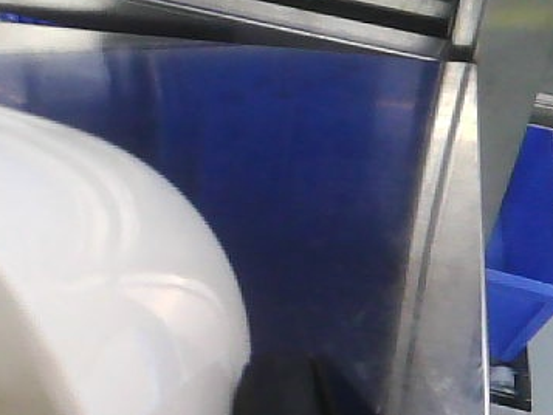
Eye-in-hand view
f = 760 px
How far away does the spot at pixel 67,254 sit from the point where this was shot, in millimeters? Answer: 89 mm
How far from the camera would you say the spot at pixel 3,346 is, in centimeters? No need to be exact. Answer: 16 cm
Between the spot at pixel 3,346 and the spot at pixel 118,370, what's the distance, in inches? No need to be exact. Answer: 4 in
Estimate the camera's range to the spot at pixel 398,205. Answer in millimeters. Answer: 415 mm
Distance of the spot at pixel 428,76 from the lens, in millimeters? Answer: 498 mm
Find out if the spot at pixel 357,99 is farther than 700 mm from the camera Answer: nope
